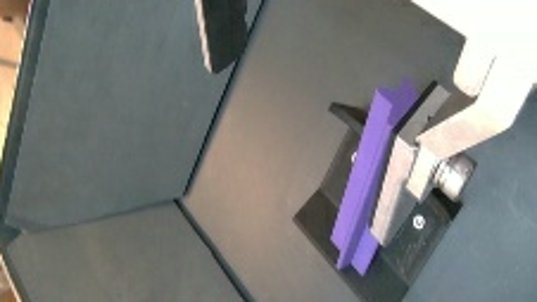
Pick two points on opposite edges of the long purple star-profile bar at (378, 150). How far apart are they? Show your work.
Real size ~ 14.9 cm
Edges: (348, 265), (395, 88)
Size in pixels = sqrt((395 - 348)**2 + (265 - 88)**2) = 183 px
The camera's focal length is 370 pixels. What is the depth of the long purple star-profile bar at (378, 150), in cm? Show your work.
Distance from the camera = focal length * real size / size in pixels = 370 * 14.9 / 183 = 30.1 cm
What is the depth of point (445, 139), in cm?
11.3
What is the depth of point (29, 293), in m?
0.472
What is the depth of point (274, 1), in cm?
41.9
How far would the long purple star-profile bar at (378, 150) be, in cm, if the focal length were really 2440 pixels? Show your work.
Distance from the camera = focal length * real size / size in pixels = 2440 * 14.9 / 183 = 198.7 cm
